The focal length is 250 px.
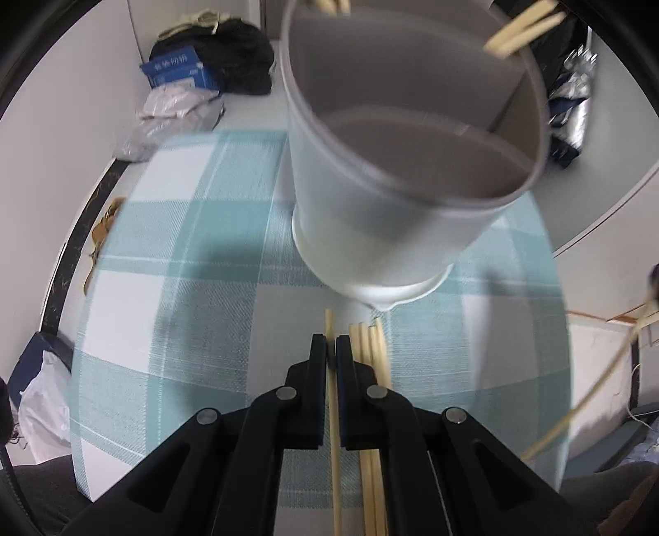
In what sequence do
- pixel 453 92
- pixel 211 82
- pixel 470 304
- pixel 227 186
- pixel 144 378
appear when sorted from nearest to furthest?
pixel 453 92, pixel 144 378, pixel 470 304, pixel 227 186, pixel 211 82

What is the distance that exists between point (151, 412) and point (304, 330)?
12.2 centimetres

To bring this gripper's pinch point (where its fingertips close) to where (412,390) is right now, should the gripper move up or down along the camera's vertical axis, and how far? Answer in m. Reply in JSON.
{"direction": "down", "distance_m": 0.035}

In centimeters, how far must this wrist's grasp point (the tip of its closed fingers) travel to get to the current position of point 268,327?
4.5

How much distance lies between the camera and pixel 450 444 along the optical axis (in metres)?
0.053

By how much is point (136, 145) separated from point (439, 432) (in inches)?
44.35

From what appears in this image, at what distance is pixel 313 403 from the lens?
7.3cm

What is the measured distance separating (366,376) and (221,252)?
0.135 metres

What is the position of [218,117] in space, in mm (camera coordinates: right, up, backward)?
(-463, 687, -834)

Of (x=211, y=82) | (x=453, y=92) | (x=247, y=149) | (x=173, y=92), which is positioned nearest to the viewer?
(x=453, y=92)

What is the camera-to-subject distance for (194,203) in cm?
18.6

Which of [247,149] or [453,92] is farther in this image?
[247,149]

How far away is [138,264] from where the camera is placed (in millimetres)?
159

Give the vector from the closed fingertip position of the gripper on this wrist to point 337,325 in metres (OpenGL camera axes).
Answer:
(0.006, 0.007, -0.029)

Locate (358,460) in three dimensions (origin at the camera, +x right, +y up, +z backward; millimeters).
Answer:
(18, -107, -124)

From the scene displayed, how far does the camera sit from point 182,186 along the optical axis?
192mm

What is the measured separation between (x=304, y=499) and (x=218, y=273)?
0.527ft

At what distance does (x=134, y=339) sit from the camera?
138 millimetres

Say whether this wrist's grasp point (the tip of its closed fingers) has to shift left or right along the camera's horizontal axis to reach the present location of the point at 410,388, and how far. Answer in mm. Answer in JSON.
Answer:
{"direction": "right", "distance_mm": 52}

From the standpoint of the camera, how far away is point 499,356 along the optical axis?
0.158m

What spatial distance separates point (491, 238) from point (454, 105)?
0.463ft

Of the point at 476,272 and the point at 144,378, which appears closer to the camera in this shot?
the point at 144,378

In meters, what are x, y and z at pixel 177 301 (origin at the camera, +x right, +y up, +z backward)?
(-0.105, -0.014, -0.154)

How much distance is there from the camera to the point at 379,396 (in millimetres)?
73

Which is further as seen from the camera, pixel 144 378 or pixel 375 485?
pixel 144 378

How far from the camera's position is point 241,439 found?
0.177 feet
